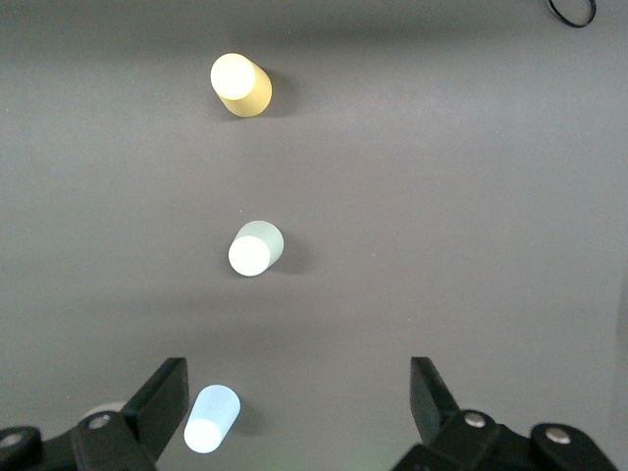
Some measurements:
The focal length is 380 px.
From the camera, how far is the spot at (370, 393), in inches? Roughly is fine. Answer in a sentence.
Relative to the camera, the spot at (370, 393) sits at a depth of 25 in.
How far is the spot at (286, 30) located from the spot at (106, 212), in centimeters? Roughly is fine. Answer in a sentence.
As the crow flies, the spot at (286, 30) to the spot at (106, 212) is 39 cm.
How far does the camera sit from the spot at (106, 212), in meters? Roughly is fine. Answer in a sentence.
Along the camera's viewing axis, the spot at (106, 212) is 0.59 m out.
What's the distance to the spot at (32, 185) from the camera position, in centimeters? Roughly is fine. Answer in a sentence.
Looking through the camera, the spot at (32, 185) is about 59 cm away.
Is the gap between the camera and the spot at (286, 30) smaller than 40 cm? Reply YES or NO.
NO
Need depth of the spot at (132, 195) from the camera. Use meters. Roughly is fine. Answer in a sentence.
In this image, the depth of the spot at (132, 195) is roughly 0.59 m.
